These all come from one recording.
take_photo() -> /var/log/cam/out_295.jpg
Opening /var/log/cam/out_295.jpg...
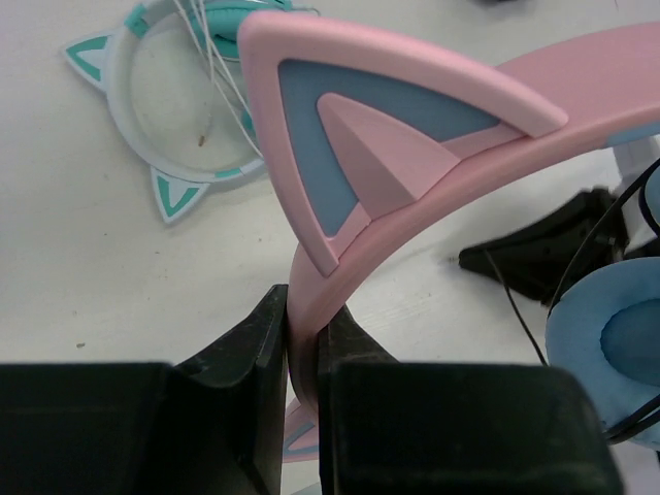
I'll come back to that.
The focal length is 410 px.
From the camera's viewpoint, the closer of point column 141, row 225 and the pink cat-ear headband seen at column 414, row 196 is the pink cat-ear headband seen at column 414, row 196.
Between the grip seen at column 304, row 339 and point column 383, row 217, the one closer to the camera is point column 383, row 217.
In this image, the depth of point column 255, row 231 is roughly 0.387 metres.
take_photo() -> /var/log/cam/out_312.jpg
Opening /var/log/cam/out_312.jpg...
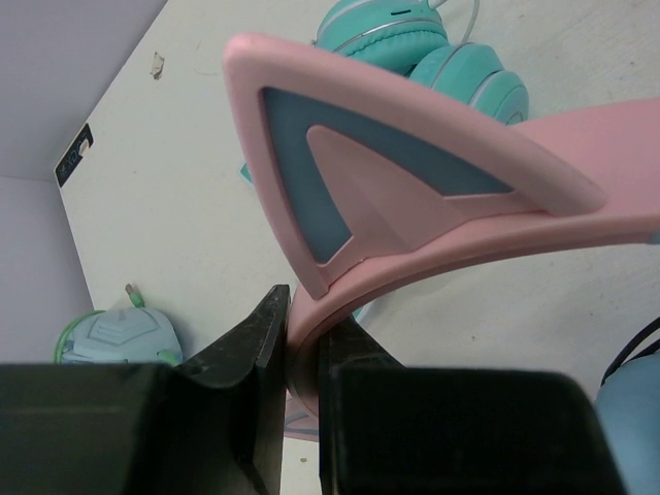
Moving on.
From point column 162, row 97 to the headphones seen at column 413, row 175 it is 0.451 metres.
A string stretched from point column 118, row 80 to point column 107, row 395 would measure 0.568 metres.
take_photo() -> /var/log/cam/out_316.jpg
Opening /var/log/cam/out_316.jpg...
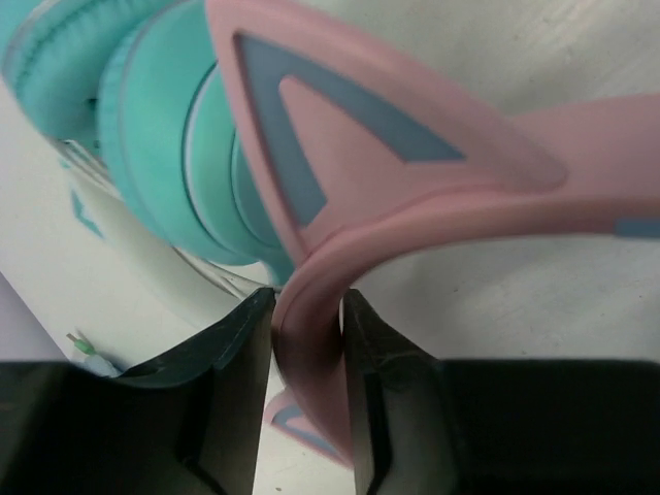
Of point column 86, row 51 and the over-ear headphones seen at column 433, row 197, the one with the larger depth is point column 86, row 51.
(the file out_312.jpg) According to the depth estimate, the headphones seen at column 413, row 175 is 0.076 metres from the camera.
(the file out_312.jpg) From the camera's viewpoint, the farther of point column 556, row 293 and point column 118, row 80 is point column 118, row 80.
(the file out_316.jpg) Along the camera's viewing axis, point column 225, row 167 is 0.110 metres out.
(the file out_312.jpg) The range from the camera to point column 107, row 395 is 0.033 metres.
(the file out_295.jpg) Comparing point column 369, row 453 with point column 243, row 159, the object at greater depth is point column 243, row 159.
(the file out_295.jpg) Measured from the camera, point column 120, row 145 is 0.365 metres away.
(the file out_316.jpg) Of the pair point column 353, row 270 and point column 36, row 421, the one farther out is point column 353, row 270.
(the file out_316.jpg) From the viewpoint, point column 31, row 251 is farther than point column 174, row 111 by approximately 0.321 metres.
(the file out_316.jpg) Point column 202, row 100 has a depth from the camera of 0.104 metres.
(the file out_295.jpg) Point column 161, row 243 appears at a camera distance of 0.372 metres.
